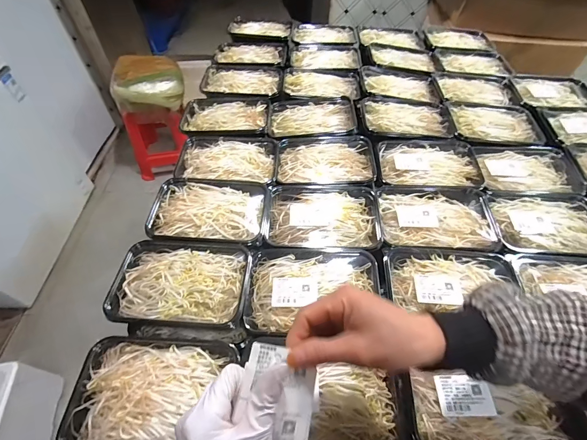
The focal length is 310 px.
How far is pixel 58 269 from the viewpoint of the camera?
1637mm

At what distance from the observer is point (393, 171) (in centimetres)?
57.6

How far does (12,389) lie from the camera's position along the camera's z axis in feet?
3.543

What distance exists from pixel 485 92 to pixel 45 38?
2.347 metres

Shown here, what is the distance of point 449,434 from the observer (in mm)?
340

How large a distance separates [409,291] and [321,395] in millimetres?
181

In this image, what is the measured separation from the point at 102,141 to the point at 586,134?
2.661 m

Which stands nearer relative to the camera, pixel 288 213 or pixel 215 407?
pixel 215 407

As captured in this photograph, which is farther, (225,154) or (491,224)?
(225,154)

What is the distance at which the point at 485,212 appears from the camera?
51.4cm

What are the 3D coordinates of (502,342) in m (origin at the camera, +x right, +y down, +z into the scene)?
(0.162, 0.094, 0.239)

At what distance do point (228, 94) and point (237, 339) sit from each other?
53.2cm

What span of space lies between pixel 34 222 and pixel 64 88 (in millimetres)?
945

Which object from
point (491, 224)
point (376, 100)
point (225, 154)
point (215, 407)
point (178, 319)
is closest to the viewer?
point (215, 407)

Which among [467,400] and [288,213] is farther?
[288,213]

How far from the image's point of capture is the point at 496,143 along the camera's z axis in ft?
2.084

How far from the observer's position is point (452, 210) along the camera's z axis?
508 mm

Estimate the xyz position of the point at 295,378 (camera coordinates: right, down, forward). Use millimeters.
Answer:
(2, 129, 251)

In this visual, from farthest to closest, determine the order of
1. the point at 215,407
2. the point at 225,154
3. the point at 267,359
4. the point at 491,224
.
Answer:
1. the point at 225,154
2. the point at 491,224
3. the point at 267,359
4. the point at 215,407

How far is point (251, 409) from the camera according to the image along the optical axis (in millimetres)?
225

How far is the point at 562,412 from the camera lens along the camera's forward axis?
34.7 cm

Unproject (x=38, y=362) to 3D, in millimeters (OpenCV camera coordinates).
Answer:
(-1236, 690, 1494)

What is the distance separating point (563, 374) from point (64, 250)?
2.052 metres
